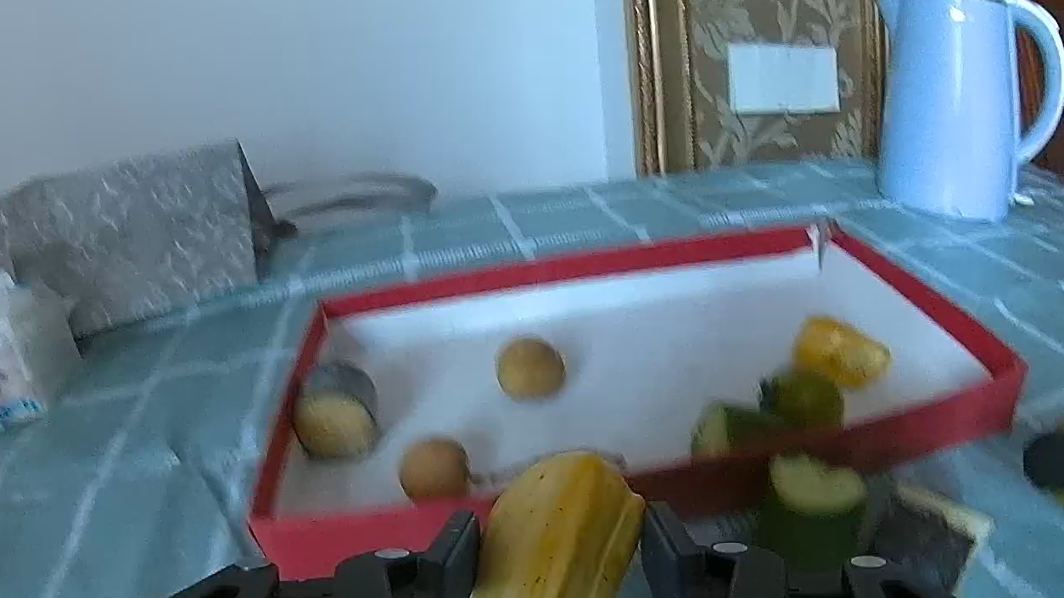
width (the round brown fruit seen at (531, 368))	3.0 cm
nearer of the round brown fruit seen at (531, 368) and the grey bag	the round brown fruit
